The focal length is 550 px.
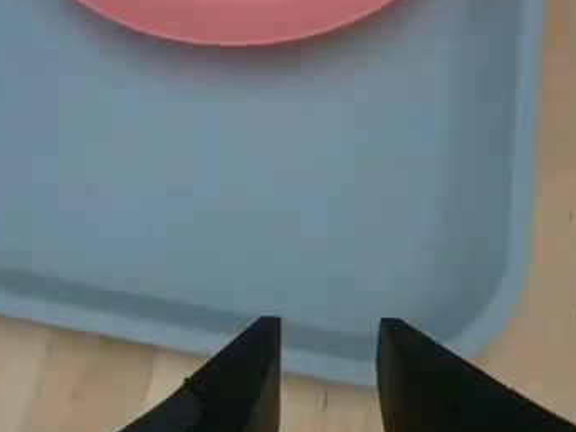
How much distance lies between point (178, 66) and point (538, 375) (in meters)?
0.236

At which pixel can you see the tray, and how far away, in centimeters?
(157, 194), 27.2 centimeters

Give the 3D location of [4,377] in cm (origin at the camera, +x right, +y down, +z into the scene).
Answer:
(-13.0, 7.4, 24.1)

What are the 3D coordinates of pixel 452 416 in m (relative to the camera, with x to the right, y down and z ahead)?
(0.021, 0.025, 0.067)

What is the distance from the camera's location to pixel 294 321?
249mm

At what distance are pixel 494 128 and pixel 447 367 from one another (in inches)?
8.36

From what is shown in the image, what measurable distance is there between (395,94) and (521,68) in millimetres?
61

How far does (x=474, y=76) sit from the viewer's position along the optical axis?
0.292 m

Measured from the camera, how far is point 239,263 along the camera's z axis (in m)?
0.259

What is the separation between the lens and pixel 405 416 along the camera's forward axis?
0.084m

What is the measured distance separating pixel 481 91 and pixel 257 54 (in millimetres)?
119

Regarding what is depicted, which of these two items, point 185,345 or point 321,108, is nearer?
point 185,345

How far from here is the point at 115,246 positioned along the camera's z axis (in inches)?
10.32

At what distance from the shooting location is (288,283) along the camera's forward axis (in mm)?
255

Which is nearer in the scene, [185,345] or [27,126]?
[185,345]

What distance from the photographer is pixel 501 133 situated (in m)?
0.260

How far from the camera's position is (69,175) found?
10.86 inches
